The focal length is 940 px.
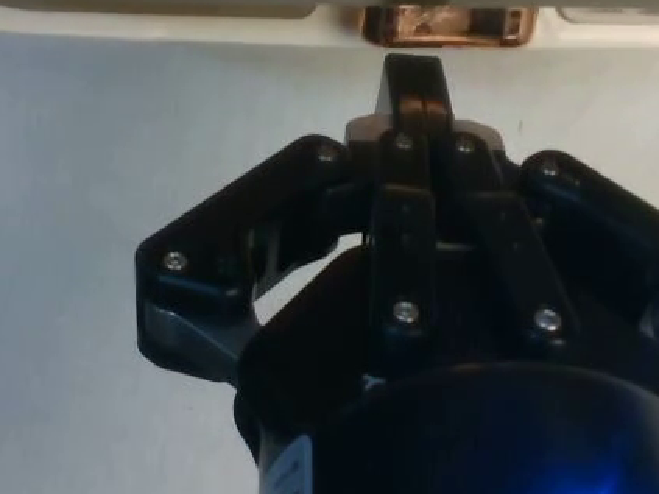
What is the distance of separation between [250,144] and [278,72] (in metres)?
0.034

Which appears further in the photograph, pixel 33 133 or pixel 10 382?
pixel 10 382

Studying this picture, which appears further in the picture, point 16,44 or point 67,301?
point 67,301

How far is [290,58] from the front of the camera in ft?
1.325

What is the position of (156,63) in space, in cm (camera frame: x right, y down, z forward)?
(-7.4, -7.9, 40.2)

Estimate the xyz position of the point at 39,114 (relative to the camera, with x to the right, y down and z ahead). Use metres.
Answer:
(-0.127, -0.058, 0.409)

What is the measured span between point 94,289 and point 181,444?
9.4cm

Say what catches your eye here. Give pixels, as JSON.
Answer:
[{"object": "handle", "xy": [449, 22]}]

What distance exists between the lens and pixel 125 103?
16.09 inches

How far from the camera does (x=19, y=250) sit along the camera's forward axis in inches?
17.02

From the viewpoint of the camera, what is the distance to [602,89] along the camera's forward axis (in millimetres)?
417

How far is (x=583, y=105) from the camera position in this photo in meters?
0.419

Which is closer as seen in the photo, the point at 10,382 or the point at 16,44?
the point at 16,44

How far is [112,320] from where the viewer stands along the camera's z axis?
1.469 ft

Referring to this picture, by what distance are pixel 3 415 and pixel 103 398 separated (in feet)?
0.168

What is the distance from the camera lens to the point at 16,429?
0.468m

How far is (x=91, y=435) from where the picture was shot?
471 millimetres

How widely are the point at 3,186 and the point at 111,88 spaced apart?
2.70 inches
